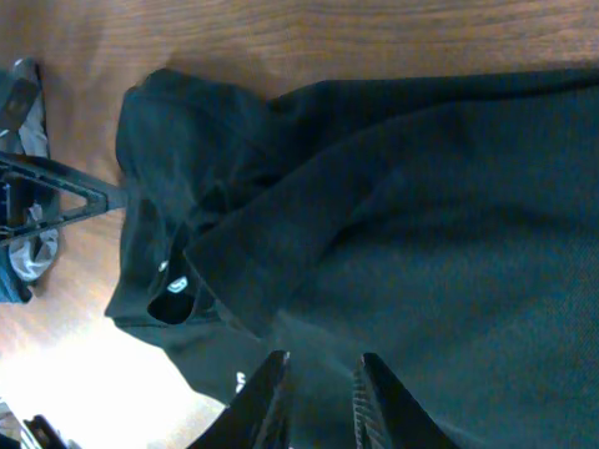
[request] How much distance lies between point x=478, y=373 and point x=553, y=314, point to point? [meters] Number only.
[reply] 0.044
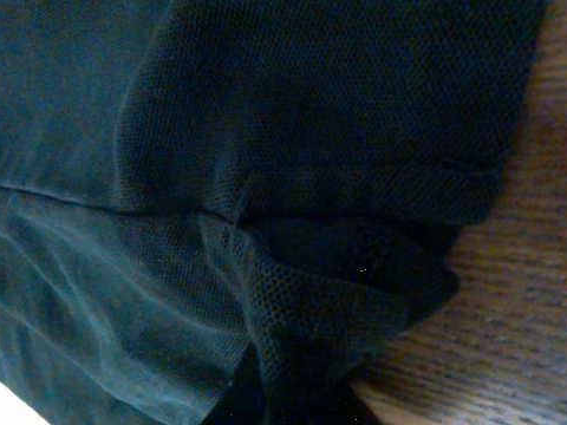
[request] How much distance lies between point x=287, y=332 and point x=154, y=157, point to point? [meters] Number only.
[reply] 0.057
